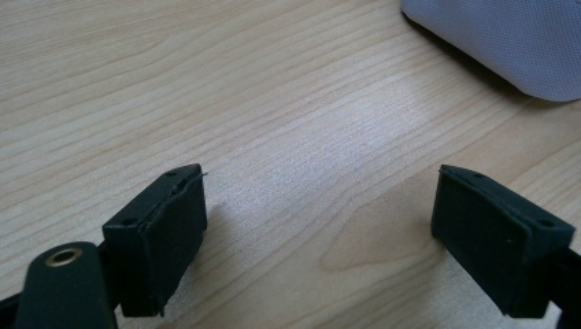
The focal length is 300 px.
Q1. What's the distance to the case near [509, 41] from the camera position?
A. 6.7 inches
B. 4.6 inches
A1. B

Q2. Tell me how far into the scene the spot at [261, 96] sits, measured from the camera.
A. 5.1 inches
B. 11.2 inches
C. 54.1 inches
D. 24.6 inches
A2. A

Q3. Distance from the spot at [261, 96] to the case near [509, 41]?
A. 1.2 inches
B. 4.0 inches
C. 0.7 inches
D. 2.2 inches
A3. B

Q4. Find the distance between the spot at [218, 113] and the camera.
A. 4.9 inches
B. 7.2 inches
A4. A

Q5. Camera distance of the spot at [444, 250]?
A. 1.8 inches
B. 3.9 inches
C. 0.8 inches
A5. B

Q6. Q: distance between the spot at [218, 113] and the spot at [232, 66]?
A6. 1.1 inches

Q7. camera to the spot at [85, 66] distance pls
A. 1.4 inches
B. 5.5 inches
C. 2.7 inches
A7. B

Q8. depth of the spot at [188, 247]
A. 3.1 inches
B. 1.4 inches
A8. A

